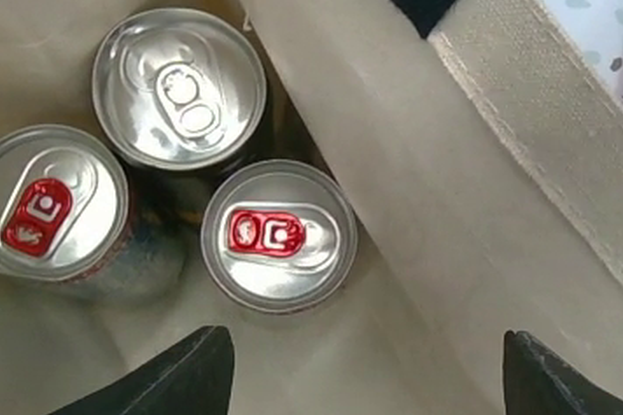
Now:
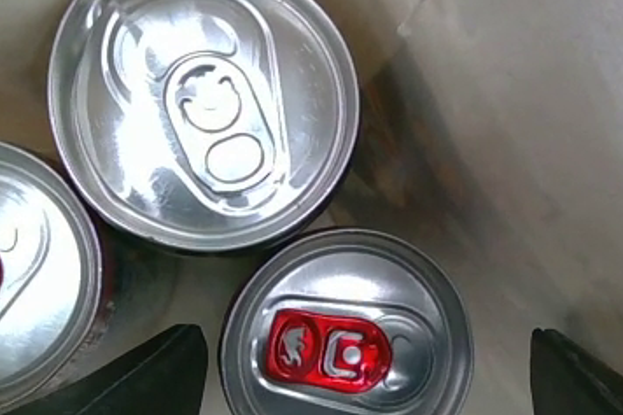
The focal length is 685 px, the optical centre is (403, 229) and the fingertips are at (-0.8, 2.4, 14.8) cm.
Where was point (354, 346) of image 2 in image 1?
[282, 230]
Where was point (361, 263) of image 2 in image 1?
[280, 176]
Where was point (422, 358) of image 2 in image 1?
[326, 236]
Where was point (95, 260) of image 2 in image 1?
[123, 187]
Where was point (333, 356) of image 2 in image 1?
[269, 236]
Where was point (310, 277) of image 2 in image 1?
[251, 191]
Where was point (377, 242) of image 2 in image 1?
[288, 168]
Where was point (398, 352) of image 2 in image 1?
[309, 233]
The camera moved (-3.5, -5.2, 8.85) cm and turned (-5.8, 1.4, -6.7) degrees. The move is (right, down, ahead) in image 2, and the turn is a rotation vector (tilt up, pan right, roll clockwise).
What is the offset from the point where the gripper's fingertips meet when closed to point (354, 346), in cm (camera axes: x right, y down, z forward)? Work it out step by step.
In image 1: (282, 230)
Lens distortion: small
Corrected for the turn = (282, 230) rotated by (5.8, -1.4, 6.7) degrees = (269, 145)
Parallax in y = 145 − 346 = -201 px
Pixels from centre = 145 − 229 = -84 px
Depth = (focal length × move down − pixels from centre × move ahead) / parallax = (685 × (-5.2) − (-84) × 8.85) / (-201) = (-3562 − (-743.4)) / (-201) = -2818.6 / (-201) = 14.0 cm
Right of the camera = (x − centre x) × depth / focal length = (354 − 403) × 14.0 / 685 = -1.0 cm
Down from the camera = (y − centre y) × depth / focal length = (346 − 229) × 14.0 / 685 = 2.4 cm
Offset = (right, down, depth) − fingertips = (-1.0, 2.4, 14.0) − (-0.8, 2.4, 14.8) = (-0.2, 0.0, -0.8) cm
If I closed now, would that point be between the fingertips? yes
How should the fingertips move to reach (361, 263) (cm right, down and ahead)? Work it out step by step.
In image 1: (280, 176)
Lens distortion: small
Corrected for the turn = (280, 176) rotated by (5.8, -1.4, 6.7) degrees = (272, 90)
Parallax in y = 90 − 263 = -173 px
Pixels from centre = 90 − 229 = -139 px
Depth = (focal length × move down − pixels from centre × move ahead) / parallax = (685 × (-5.2) − (-139) × 8.85) / (-173) = (-3562 − (-1230.15)) / (-173) = -2331.85 / (-173) = 13.5 cm
Right of the camera = (x − centre x) × depth / focal length = (361 − 403) × 13.5 / 685 = -0.8 cm
Down from the camera = (y − centre y) × depth / focal length = (263 − 229) × 13.5 / 685 = 0.7 cm
Offset = (right, down, depth) − fingertips = (-0.8, 0.7, 13.5) − (-0.8, 2.4, 14.8) = (0.0, -1.7, -1.3) cm
If I closed now, would that point be between the fingertips? no
